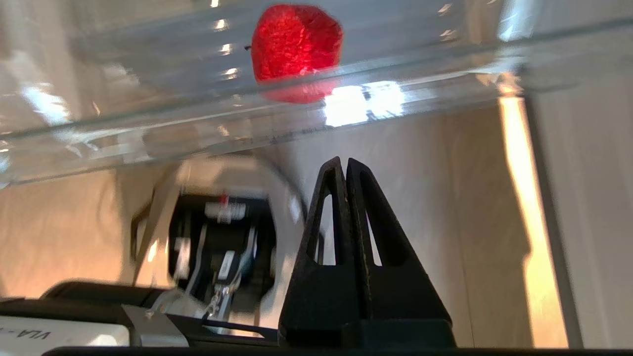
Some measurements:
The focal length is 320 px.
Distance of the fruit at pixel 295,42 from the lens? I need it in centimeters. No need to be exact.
It's about 24cm away.
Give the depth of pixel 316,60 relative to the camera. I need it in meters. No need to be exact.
Estimated at 0.25m.
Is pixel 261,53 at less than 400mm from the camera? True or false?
true
